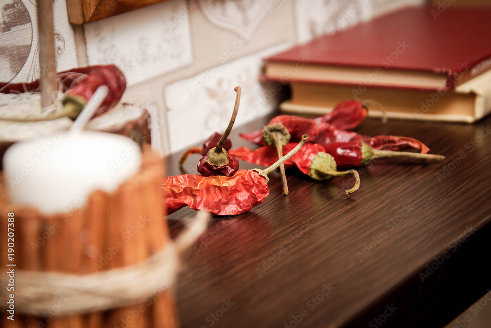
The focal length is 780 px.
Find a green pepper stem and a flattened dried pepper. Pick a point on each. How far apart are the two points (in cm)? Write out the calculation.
Green pepper stem: pixel (405, 156), depth ≈ 51.1 cm
Flattened dried pepper: pixel (221, 190), depth ≈ 45.1 cm
Offset across the image ≈ 12.1 cm
Depth offset = 51.1 - 45.1 = 6.0 cm
Distance = √(offset across the image² + depth offset²) = √(12.1² + 6.0²) = 13.5 cm
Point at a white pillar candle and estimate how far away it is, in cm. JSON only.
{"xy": [68, 168], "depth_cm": 32.8}
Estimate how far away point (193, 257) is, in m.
0.415
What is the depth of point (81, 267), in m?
0.330
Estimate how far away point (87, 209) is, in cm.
32.8
